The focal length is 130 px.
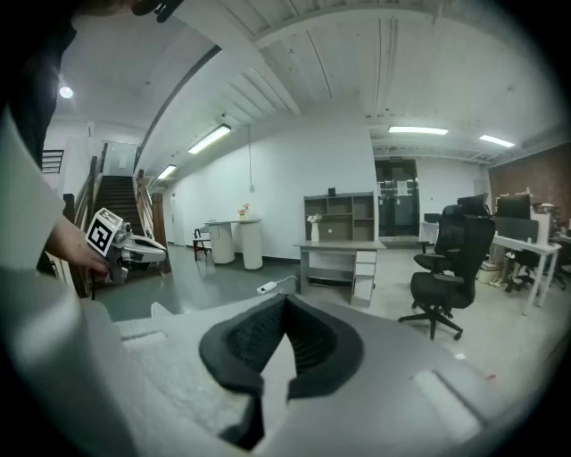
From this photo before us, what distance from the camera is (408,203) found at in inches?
127.70

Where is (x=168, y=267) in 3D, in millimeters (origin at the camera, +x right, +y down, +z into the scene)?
(-1948, 642, 1743)

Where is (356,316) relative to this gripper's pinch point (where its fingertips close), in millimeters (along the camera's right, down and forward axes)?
(48, -2, -41)

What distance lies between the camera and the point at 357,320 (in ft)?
0.20

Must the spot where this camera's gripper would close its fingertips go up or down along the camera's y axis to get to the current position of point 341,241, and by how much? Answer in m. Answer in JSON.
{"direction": "down", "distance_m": 0.116}

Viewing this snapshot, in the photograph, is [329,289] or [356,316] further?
[329,289]

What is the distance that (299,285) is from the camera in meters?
1.85

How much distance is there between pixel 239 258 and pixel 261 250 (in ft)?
1.72

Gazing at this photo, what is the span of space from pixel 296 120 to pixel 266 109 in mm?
635

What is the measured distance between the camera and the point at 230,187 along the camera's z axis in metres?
2.58

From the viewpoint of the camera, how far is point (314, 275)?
68.01 inches

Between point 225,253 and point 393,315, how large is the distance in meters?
2.58

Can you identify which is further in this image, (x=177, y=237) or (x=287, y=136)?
(x=177, y=237)

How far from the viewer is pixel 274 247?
7.451ft

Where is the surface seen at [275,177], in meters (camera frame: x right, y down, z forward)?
(-0.188, -0.850, 2.142)

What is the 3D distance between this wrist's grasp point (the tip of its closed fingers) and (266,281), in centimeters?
163.7

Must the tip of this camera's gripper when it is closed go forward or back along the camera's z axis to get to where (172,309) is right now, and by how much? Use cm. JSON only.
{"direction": "forward", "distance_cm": 85.6}

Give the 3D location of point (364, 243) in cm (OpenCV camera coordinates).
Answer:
(91.5, 17.5, 144.5)

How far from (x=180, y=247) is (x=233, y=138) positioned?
346.4 centimetres

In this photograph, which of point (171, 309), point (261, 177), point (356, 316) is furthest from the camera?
point (261, 177)

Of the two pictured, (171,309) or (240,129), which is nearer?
(171,309)

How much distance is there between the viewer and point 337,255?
5.821 feet

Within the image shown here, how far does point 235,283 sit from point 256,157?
2112 millimetres

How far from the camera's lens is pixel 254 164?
2.29 m

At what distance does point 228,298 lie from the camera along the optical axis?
48.49 inches

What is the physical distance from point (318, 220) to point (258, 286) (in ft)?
3.61

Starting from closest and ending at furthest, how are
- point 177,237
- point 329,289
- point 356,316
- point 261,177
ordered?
point 356,316 < point 329,289 < point 261,177 < point 177,237
